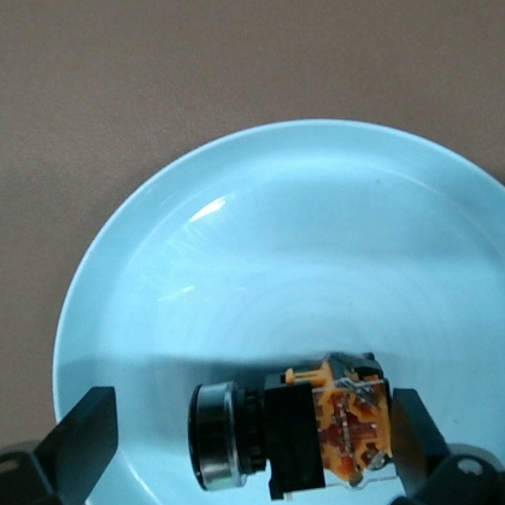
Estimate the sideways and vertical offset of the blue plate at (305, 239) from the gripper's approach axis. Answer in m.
0.018 metres right; 0.061 metres up
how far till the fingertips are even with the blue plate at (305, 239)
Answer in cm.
0.9 centimetres
